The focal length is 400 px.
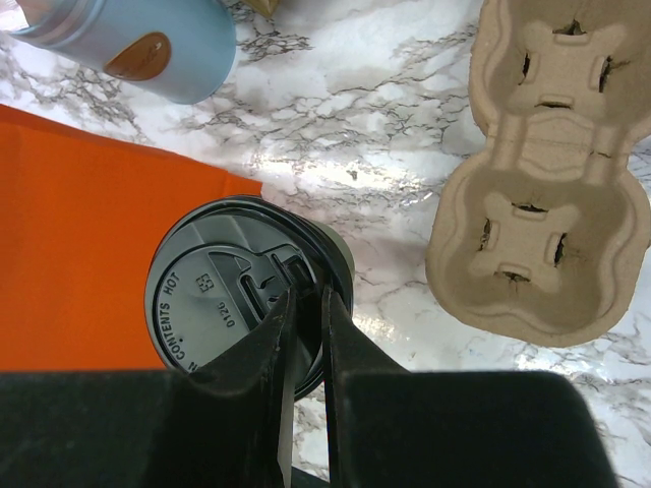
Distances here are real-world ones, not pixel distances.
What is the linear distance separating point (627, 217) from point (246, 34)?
1.098 ft

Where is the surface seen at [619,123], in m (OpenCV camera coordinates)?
(0.156, -0.065, 0.210)

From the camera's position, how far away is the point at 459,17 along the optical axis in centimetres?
30.2

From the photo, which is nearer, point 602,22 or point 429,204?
point 602,22

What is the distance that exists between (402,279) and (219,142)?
0.706 feet

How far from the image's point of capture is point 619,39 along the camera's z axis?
233 mm

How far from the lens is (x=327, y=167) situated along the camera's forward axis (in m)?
0.346

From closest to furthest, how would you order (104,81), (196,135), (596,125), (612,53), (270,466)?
(270,466) → (596,125) → (612,53) → (196,135) → (104,81)

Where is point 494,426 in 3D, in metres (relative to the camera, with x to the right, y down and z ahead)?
(0.013, 0.014, 0.031)

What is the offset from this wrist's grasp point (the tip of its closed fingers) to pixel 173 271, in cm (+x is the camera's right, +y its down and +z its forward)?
(-5.6, -0.9, 1.1)

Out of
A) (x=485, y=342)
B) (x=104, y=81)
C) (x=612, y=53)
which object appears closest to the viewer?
(x=612, y=53)

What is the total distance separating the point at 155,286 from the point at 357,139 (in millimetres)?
223

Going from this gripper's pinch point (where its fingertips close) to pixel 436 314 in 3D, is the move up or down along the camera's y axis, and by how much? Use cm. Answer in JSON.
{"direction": "down", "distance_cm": 3.5}

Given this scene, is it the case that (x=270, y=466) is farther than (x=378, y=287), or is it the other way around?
(x=378, y=287)

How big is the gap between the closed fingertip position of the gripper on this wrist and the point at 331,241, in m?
0.030

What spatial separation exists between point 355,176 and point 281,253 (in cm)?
20.1

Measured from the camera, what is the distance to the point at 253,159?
370 mm

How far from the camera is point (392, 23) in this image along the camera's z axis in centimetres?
32.0

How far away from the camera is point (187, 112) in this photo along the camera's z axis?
1.292ft

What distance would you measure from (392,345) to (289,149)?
0.192 m

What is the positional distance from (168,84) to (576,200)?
0.326m

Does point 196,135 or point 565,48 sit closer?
point 565,48

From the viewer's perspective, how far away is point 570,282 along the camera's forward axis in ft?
0.780

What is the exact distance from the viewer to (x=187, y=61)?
1.081 feet

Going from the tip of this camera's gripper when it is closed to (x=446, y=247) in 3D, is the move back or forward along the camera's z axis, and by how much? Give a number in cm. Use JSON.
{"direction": "forward", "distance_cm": 8.4}

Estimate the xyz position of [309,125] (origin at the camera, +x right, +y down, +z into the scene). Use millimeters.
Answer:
(-16, -106, 349)

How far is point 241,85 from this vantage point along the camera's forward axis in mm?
371
